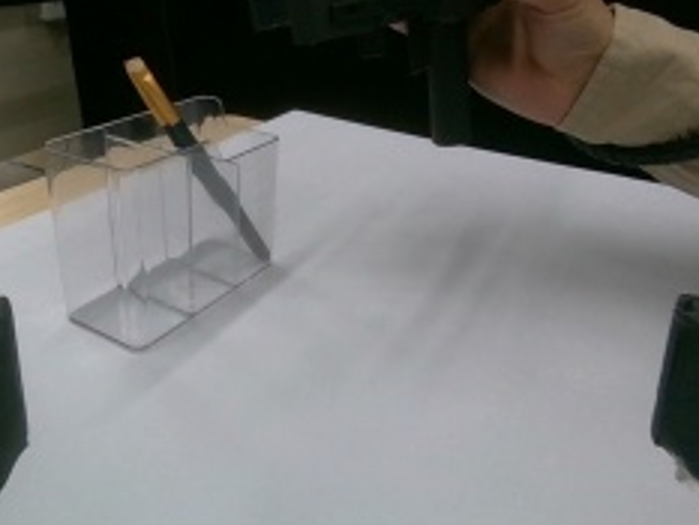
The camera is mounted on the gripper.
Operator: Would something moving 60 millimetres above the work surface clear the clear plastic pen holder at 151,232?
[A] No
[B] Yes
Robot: A
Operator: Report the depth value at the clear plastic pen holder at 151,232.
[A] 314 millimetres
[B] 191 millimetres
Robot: A
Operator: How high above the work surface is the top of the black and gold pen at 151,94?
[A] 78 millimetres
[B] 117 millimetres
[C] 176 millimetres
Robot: B
